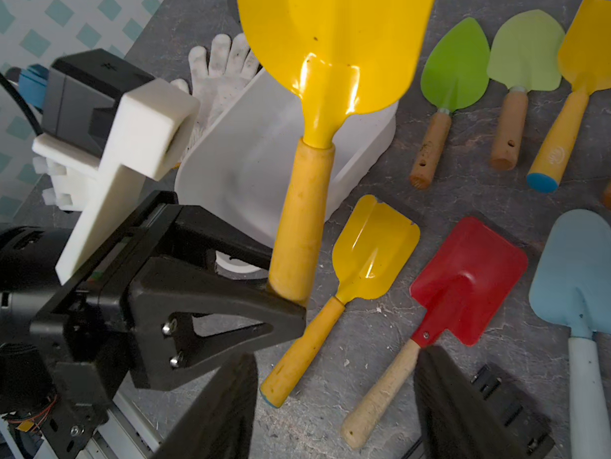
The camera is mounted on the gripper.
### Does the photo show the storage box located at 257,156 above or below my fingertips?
The storage box located at 257,156 appears above the fingertips in the photo.

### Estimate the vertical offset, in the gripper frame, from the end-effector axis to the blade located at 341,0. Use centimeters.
The gripper's vertical error to the blade located at 341,0, expressed in its own frame, is 9.0 cm up.

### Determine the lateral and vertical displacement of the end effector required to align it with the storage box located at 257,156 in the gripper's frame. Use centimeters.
It's 10.3 cm to the left and 7.1 cm down.

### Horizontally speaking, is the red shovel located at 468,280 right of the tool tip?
Yep.

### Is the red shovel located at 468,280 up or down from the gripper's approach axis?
For pointing at the red shovel located at 468,280, the required vertical shift in the gripper's own frame is down.

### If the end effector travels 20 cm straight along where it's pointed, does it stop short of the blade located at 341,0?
Nope.

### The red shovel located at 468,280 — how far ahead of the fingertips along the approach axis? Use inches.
About 6.9 in along the axis.

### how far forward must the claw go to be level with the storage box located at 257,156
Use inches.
Estimated 13.2 in.

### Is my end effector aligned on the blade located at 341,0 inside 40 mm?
Nope.

